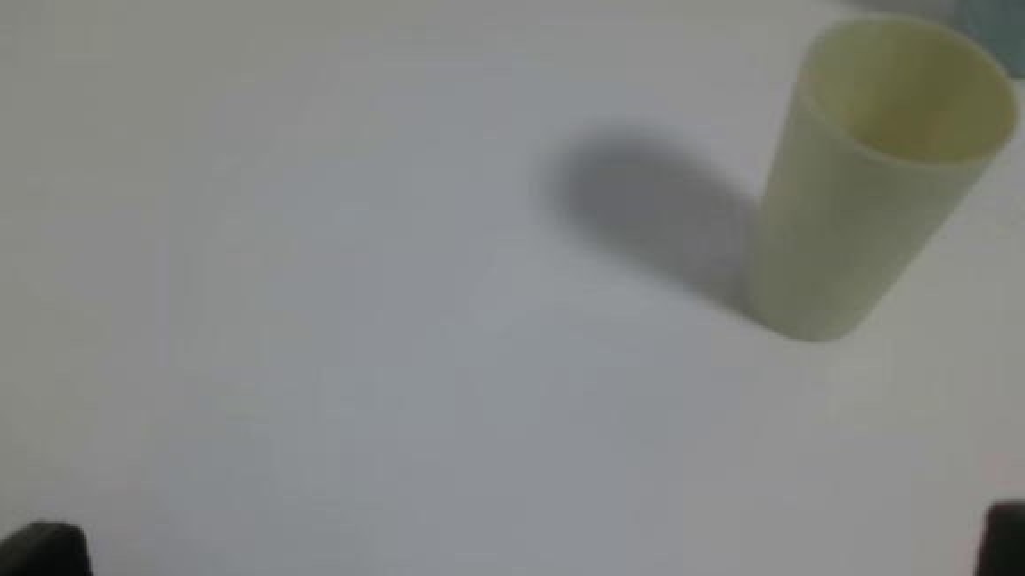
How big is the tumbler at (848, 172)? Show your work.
Physical size ≈ 11.5 cm
Opposite edges: (748, 300), (957, 34)
Size in pixels = √((957 − 748)² + (300 − 34)²) = 338 px
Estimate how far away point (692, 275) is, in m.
0.407
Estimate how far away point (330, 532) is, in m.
0.329
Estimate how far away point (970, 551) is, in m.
0.341
